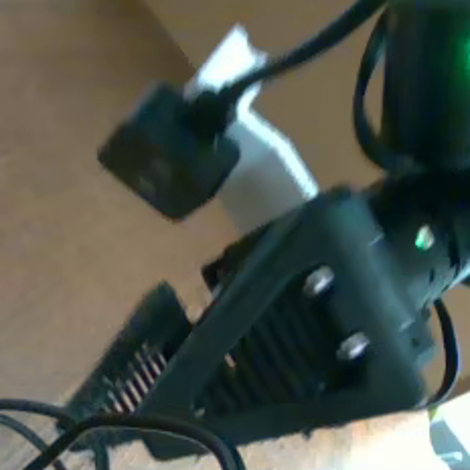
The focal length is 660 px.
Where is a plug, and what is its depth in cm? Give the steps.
Location: (169, 154)
Endpoints: (136, 111), (222, 182)
Span in the image = √((222 - 136)² + (182 - 111)²) = 112 px
Physical span ≈ 3.8 cm
Depth = focal length · physical span / span in the image = 660 · 3.8 / 112 = 22.4 cm
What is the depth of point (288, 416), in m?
0.185
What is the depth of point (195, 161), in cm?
23.2
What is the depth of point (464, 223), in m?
0.270
